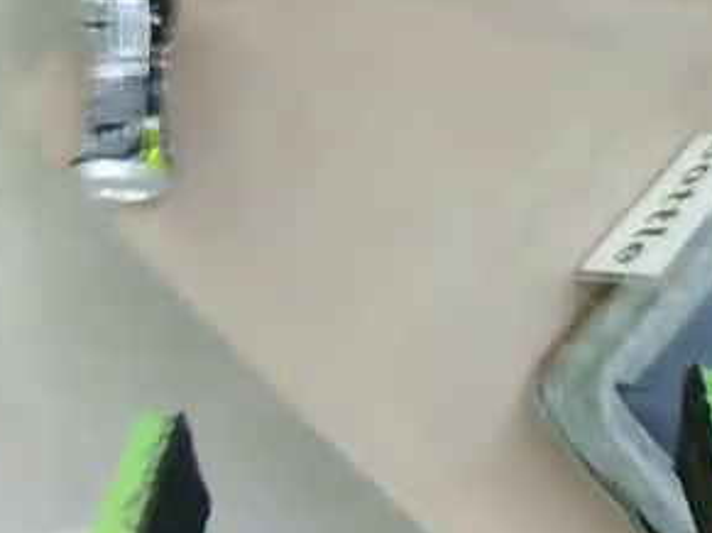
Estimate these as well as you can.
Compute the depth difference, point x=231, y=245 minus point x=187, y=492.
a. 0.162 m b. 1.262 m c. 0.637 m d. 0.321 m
d.
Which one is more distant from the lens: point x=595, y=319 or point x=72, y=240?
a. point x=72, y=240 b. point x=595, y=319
a.
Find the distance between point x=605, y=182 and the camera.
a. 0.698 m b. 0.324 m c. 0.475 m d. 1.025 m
c.
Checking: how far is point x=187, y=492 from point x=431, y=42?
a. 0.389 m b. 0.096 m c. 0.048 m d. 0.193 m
a.
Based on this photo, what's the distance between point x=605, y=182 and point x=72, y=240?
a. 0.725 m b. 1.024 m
b.
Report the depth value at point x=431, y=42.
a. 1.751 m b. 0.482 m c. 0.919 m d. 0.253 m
b.
